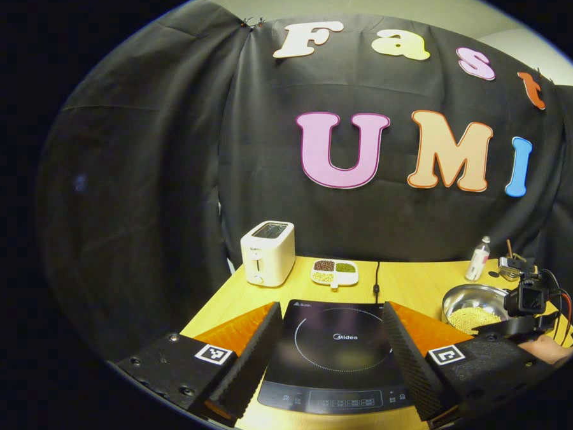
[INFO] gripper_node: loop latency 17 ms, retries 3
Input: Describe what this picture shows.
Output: A gripper reaches toward a black Midea cooktop on a yellowish table with a white toaster, a divided dish of food and a metal bowl, in front of a black curtain with colourful letters.
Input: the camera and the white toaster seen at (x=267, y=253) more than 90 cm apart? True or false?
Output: false
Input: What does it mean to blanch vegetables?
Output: Boil them briefly, then cool them in ice water.
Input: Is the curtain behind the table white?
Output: No, the curtain is black.
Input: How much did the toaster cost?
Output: I can't tell the toaster's price from the photo.
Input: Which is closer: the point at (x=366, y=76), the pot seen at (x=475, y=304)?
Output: the pot seen at (x=475, y=304)
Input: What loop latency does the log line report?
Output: The log line reports a loop latency of 17 ms.
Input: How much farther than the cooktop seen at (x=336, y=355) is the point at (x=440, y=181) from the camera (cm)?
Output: 25.4 cm
